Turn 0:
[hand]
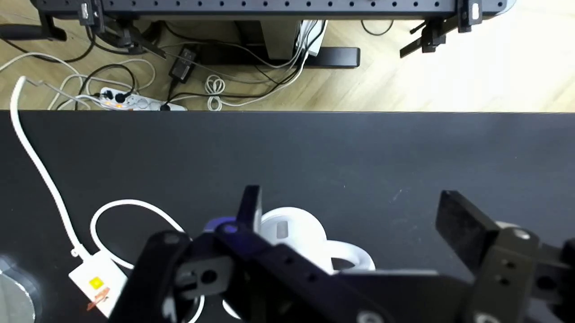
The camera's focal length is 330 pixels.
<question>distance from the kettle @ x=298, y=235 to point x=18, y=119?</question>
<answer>~50.2 centimetres</answer>
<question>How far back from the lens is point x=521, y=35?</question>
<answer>~142.1 centimetres</answer>
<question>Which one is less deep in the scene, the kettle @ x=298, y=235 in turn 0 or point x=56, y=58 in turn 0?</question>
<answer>The kettle @ x=298, y=235 in turn 0</answer>
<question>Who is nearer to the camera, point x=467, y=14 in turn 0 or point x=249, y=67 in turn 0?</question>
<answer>Point x=467, y=14 in turn 0</answer>
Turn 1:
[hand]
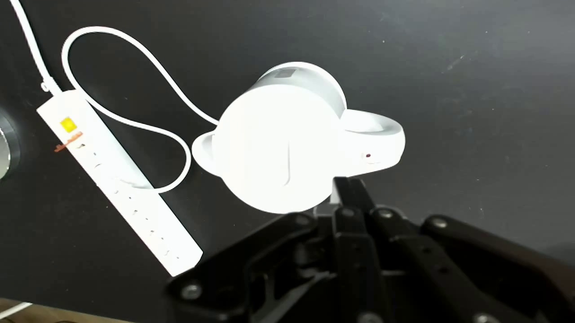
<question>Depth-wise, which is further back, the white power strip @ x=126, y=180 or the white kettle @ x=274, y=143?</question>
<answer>The white power strip</answer>
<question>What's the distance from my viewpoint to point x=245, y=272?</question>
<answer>~9.3 centimetres</answer>
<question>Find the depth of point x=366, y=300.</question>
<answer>~7.4 centimetres</answer>
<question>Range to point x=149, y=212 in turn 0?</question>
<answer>~57.3 centimetres</answer>
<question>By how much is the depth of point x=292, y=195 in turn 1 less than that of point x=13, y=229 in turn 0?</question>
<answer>26.5 centimetres</answer>
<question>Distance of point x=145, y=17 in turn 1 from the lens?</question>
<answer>~44.0 centimetres</answer>
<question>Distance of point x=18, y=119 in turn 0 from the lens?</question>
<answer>~54.6 centimetres</answer>
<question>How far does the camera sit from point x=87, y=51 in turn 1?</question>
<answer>~46.5 centimetres</answer>
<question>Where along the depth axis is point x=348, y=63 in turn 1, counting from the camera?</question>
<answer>~43.0 centimetres</answer>
